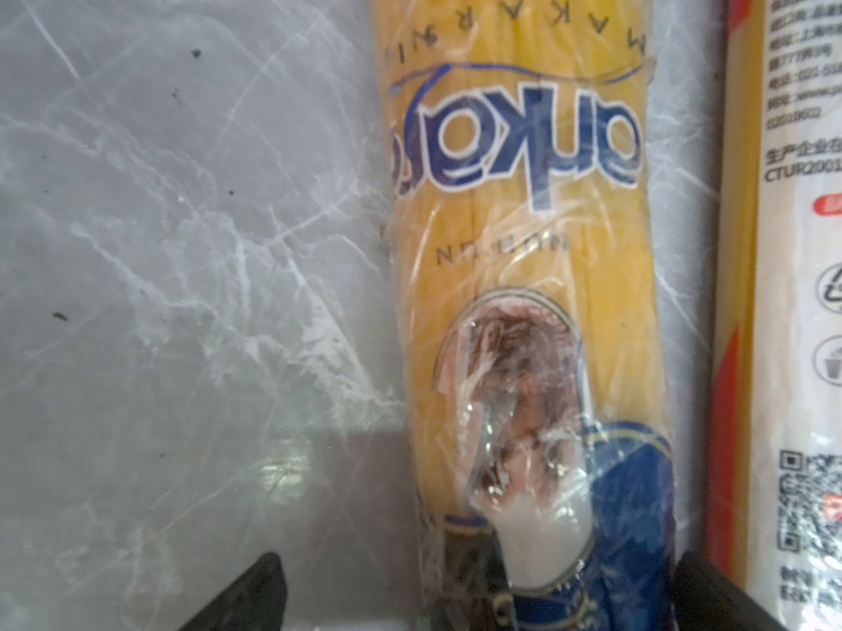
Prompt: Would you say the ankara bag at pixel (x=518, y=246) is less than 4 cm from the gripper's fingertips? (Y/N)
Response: N

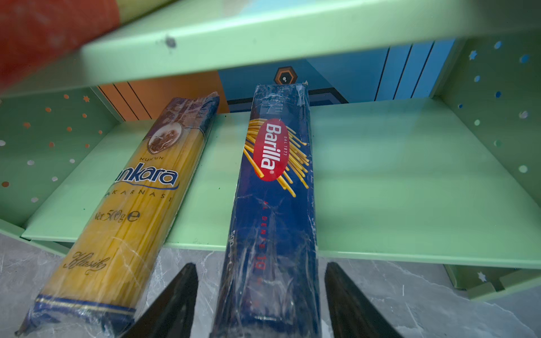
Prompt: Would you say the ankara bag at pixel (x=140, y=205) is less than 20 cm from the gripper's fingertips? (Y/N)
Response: Y

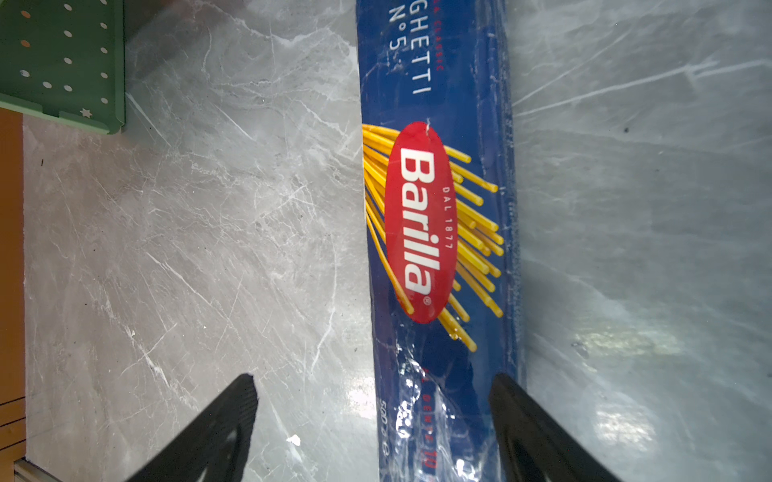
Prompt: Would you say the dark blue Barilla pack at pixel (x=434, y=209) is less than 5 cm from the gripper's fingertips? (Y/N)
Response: N

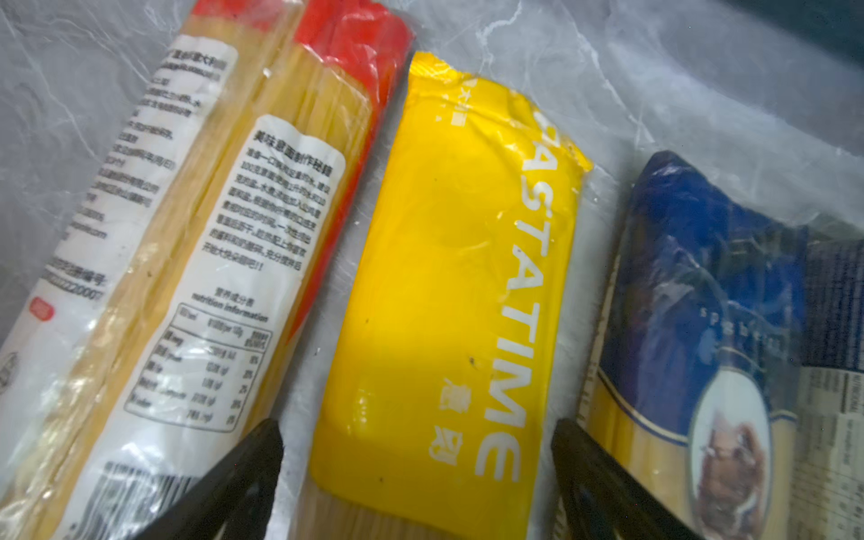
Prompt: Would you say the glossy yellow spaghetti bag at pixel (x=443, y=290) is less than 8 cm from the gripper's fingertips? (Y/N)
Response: Y

